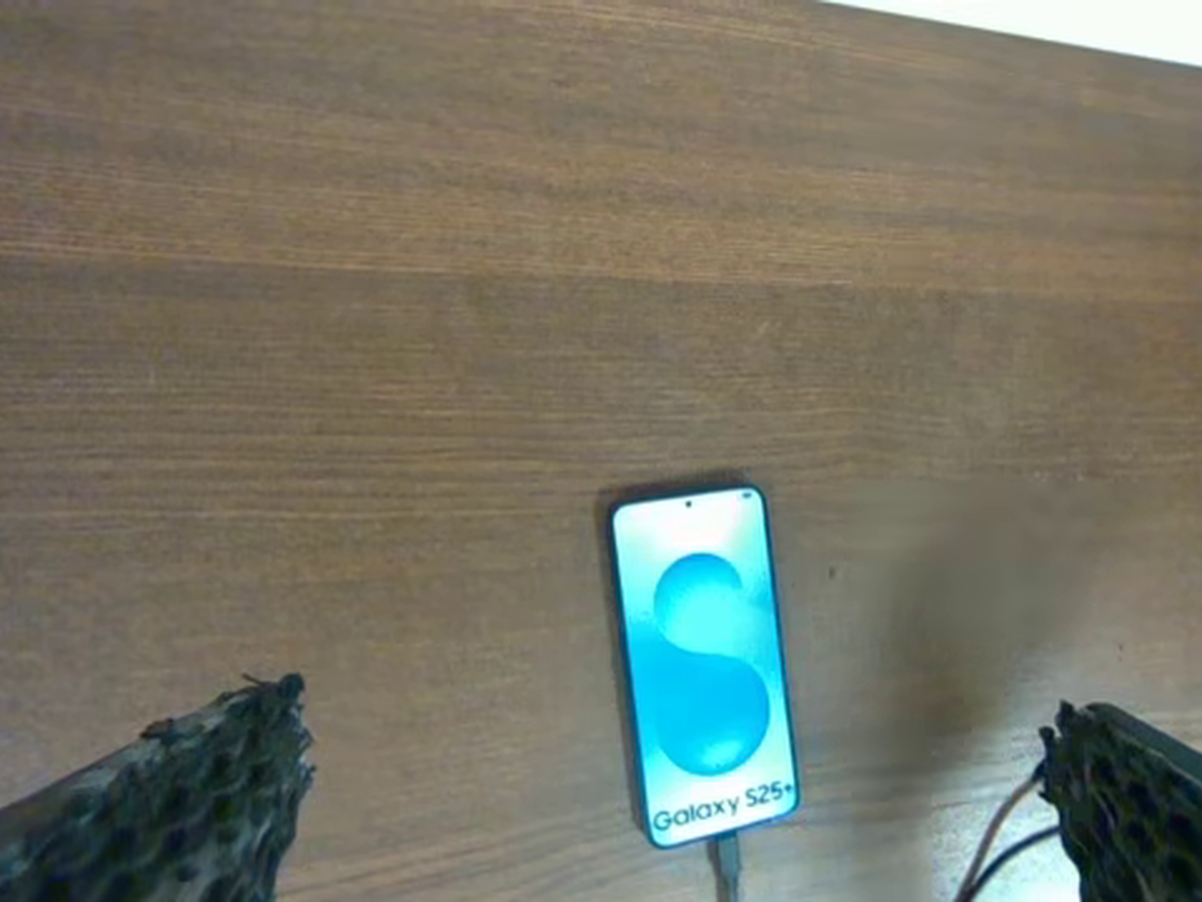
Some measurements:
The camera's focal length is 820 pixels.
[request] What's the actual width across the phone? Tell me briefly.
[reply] About 7.2cm.
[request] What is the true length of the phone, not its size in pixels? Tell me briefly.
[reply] 15.7cm.
